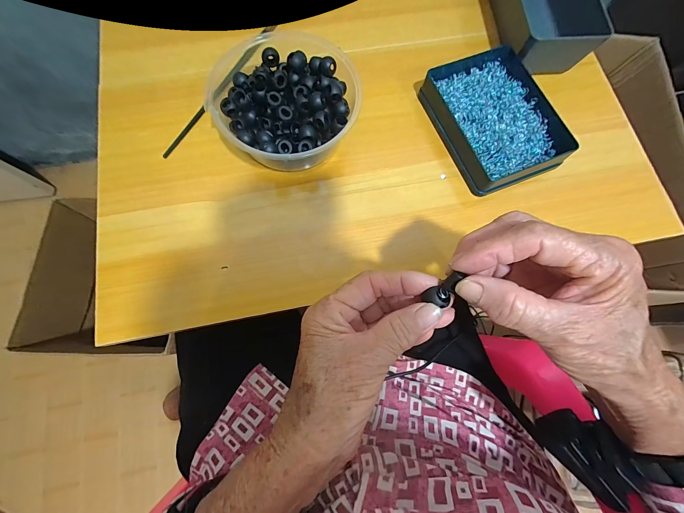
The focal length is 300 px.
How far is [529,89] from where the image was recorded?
1.077 feet

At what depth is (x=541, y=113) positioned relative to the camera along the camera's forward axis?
0.32 meters

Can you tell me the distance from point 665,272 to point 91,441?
1265mm

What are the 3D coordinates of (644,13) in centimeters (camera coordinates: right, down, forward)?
(96.1, -77.2, 94.5)

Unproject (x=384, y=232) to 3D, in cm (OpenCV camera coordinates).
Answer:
(4.4, -2.5, 30.6)

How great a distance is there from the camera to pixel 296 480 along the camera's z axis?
159 mm

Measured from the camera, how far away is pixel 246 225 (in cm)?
30.9

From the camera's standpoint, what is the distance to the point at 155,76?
349 millimetres

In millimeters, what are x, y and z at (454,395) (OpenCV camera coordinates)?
(120, 149, 318)

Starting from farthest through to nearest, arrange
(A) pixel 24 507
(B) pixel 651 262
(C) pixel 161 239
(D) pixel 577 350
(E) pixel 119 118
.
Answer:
1. (A) pixel 24 507
2. (B) pixel 651 262
3. (E) pixel 119 118
4. (C) pixel 161 239
5. (D) pixel 577 350

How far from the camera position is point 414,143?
1.108 ft

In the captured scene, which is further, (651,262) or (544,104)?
(651,262)

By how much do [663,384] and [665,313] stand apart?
2.376ft

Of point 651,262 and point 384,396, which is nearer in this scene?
point 384,396

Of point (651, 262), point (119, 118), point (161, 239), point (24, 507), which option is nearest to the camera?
point (161, 239)

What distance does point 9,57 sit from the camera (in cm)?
60.2

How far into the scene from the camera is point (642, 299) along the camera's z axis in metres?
0.15

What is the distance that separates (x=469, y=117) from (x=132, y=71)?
0.40 metres

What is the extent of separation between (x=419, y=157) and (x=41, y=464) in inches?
40.97

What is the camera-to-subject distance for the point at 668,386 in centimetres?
16.6

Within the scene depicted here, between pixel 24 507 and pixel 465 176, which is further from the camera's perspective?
pixel 24 507

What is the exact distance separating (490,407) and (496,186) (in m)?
0.23

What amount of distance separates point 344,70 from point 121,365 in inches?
33.34
